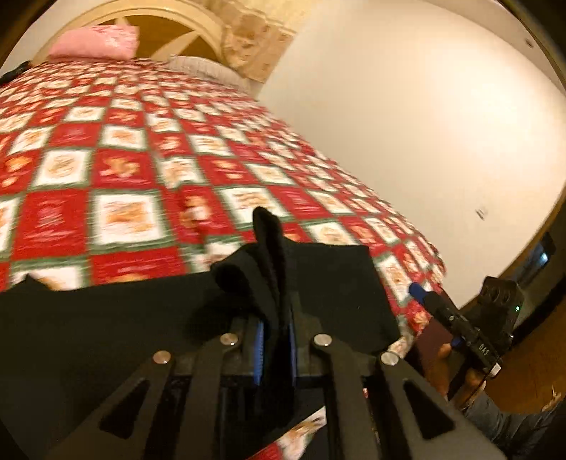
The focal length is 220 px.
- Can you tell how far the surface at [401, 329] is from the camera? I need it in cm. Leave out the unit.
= 26.4
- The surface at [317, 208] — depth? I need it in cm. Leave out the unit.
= 37.4
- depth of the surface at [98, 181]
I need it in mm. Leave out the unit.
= 193
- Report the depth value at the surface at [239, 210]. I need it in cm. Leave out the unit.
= 28.3
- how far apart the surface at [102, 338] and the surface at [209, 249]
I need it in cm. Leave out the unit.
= 13.9
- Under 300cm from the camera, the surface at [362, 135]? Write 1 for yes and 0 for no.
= 1
